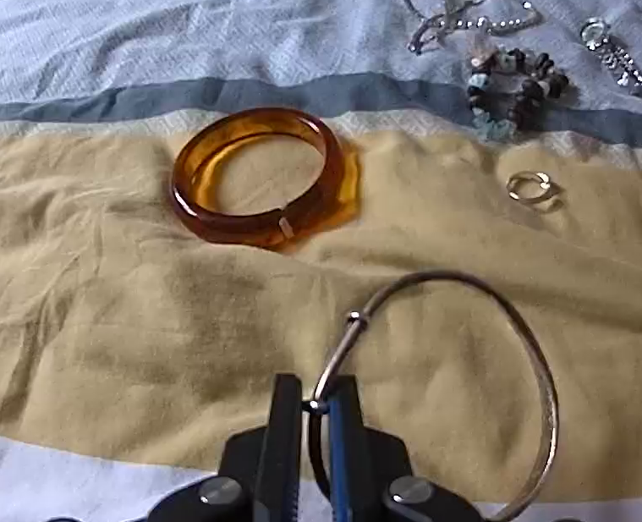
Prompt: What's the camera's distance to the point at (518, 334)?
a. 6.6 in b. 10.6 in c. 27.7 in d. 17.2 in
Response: a.

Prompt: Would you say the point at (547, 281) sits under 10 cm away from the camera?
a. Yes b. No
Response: b.

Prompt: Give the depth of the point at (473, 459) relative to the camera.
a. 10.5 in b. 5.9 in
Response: b.

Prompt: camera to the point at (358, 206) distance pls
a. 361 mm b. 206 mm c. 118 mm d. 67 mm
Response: b.

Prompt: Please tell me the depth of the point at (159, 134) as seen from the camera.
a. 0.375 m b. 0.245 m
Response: b.

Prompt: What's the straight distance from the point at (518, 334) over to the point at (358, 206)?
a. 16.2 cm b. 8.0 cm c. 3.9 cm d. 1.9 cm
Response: b.

